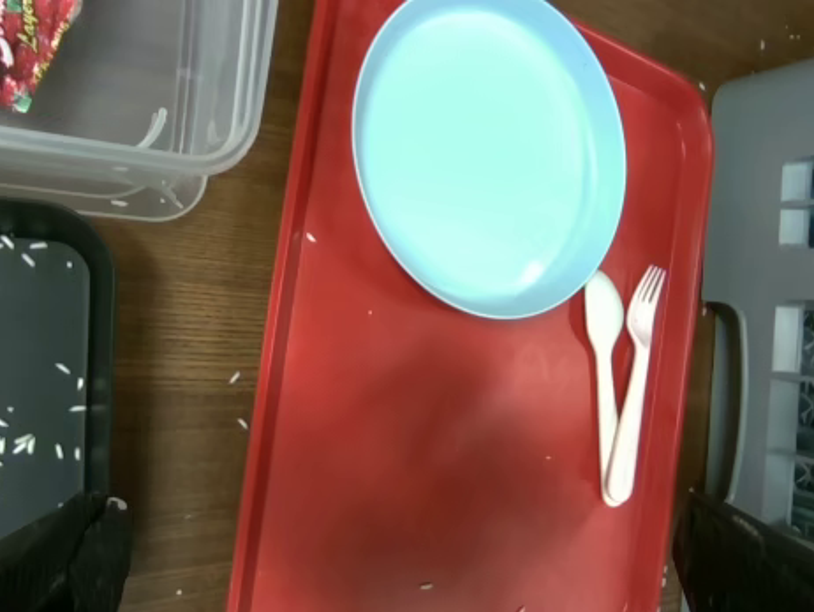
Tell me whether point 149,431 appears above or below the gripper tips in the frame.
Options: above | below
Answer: above
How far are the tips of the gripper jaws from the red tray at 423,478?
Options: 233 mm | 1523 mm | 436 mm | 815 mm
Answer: 233 mm
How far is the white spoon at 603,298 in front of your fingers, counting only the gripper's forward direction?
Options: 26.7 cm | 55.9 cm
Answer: 26.7 cm
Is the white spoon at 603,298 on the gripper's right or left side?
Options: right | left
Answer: right
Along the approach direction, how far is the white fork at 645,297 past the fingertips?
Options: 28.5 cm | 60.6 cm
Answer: 28.5 cm
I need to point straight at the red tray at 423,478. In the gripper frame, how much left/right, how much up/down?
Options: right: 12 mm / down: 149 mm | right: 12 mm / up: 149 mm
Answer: right: 12 mm / down: 149 mm
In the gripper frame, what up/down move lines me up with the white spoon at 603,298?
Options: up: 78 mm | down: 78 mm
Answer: down: 78 mm
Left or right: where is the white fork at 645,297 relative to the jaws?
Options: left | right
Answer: right
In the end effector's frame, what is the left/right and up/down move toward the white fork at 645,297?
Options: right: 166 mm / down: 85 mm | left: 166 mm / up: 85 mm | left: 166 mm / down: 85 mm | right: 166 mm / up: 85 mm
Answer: right: 166 mm / down: 85 mm
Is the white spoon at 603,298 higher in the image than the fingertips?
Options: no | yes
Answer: yes
